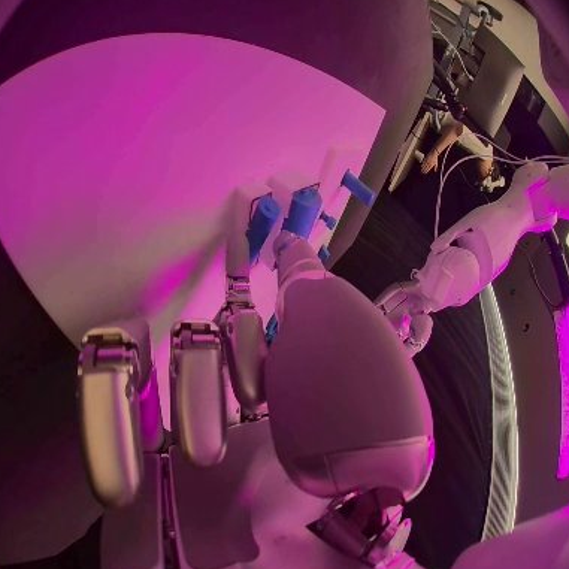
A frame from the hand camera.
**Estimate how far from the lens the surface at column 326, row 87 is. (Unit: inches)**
4.8 inches.

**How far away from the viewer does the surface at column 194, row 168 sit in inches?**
3.3 inches.

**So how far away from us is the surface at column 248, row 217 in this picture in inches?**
4.6 inches.

